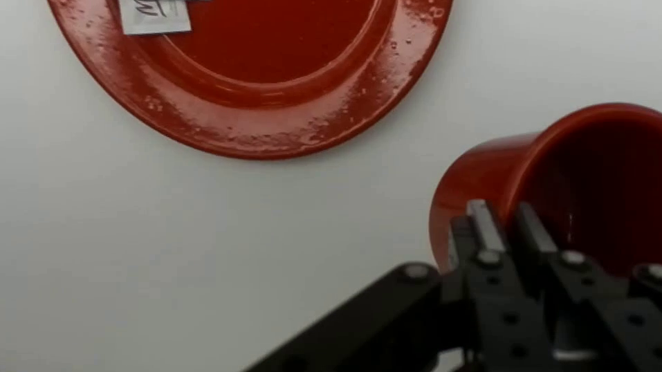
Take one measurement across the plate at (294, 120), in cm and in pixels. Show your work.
True size ≈ 24.4 cm
Opposite edges: (70, 46), (436, 46)
Size in pixels = 436 − 70 = 366 px
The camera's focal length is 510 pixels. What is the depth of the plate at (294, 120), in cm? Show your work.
Depth = focal length × true size ÷ size in pixels = 510 × 24.4 ÷ 366 = 34.0 cm
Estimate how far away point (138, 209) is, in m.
0.40
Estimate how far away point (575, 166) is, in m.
0.25
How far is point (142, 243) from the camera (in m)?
0.41
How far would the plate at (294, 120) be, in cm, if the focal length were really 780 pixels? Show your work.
Depth = focal length × true size ÷ size in pixels = 780 × 24.4 ÷ 366 = 52.0 cm
